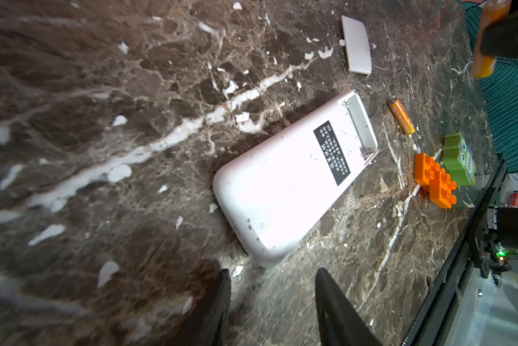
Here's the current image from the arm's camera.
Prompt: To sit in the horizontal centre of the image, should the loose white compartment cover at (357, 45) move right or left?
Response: Left.

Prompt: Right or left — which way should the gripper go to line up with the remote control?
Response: Right.

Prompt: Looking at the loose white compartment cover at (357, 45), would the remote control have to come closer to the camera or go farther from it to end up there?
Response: Farther.

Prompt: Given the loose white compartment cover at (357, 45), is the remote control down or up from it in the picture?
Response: Down.

